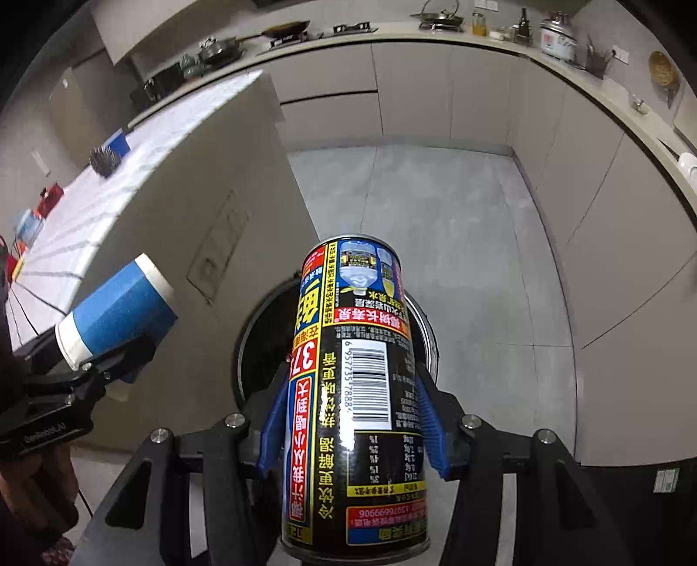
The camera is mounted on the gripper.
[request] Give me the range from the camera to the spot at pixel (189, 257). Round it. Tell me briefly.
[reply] Close to 0.3 m.
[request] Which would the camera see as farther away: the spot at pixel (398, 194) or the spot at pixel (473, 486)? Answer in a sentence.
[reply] The spot at pixel (398, 194) is farther.
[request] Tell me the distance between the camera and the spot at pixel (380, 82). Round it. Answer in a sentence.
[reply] I'd say 1.2 m.
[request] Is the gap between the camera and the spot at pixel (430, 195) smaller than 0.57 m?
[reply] Nope
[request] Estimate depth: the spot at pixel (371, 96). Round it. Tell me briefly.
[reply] Close to 1.3 m.
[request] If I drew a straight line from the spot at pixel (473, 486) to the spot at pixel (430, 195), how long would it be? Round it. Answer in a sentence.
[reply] That's roughly 1.5 m.
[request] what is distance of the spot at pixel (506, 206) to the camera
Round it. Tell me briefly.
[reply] Approximately 1.2 m.
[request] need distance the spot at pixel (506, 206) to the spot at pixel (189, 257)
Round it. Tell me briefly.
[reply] 1.5 m or so.
